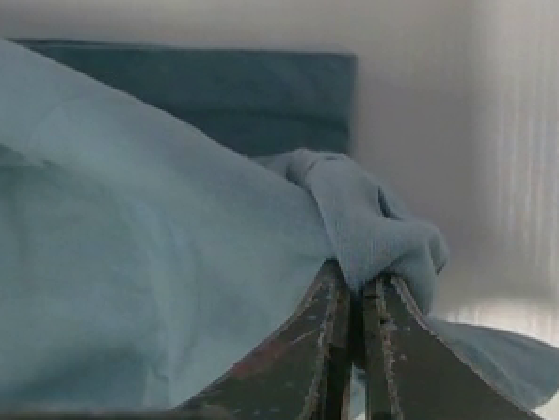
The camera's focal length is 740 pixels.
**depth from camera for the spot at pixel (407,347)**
9.5 cm

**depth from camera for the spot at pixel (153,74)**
27.9 cm

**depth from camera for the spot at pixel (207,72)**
27.3 cm

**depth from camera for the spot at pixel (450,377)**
8.5 cm

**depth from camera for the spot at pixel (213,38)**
28.6 cm

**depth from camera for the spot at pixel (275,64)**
26.5 cm

